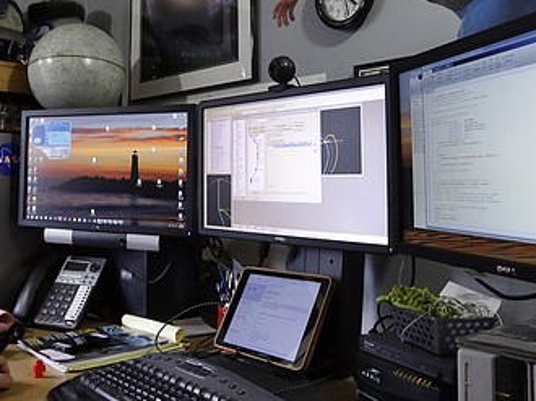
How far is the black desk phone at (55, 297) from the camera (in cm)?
174.3
